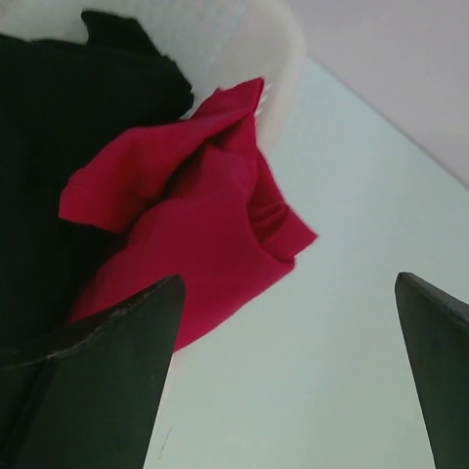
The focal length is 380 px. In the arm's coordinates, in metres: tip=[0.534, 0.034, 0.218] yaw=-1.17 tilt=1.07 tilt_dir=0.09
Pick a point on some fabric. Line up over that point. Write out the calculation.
Fabric: pixel (56, 100)
Spot straight below the gripper: (247, 275)
Gap right in the image ≈ -0.089 m
Gap up in the image ≈ 0.112 m
Image right, in the arm's axes = (cos(yaw), sin(yaw)) = (cos(-1.17), sin(-1.17)) = (0.390, -0.921)
Image up, in the arm's axes = (-sin(yaw), cos(yaw)) = (0.921, 0.390)
Move = gap right × image right + gap up × image up = -0.089 × (0.390, -0.921) + 0.112 × (0.921, 0.390) = (0.068, 0.126) m
Goal = tip + move = (0.534, 0.034) + (0.068, 0.126) = (0.602, 0.160) m
Length of the move = √(0.068² + 0.126²) = 0.143 m
Lined up already (within 0.02 m)? 0.143 ≥ 0.02, so no
